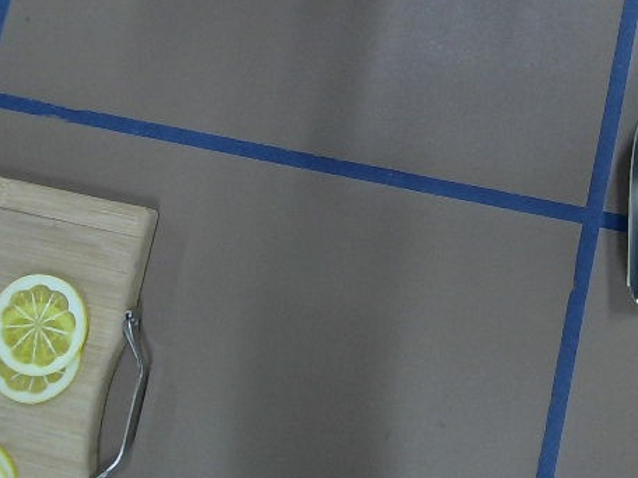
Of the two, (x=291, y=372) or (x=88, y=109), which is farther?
(x=88, y=109)

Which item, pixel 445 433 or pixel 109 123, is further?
pixel 109 123

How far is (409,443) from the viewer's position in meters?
0.384

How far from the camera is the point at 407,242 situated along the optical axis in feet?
1.279

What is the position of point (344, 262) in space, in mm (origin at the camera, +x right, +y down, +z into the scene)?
(16, 14, 395)

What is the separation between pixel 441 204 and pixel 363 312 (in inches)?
3.17

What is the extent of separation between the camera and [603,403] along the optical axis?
369 millimetres

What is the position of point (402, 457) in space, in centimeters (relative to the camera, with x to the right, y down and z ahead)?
(4.9, 12.8, 38.4)

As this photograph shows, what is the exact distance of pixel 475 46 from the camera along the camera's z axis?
1.281ft

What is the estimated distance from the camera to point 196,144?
412 millimetres

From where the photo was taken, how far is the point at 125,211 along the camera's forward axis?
40.0 centimetres

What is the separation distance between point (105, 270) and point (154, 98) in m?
0.113

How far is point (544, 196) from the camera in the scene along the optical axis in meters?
0.380

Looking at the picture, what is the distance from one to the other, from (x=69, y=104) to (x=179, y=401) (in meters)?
0.203

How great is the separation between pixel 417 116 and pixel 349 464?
0.213 metres

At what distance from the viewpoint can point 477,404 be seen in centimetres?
37.9

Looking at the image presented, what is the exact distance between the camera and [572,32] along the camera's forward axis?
38.3 centimetres

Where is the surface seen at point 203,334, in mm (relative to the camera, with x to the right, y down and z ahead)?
(-70, 58, 404)

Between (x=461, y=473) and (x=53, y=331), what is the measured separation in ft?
0.826

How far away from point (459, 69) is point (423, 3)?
0.048m
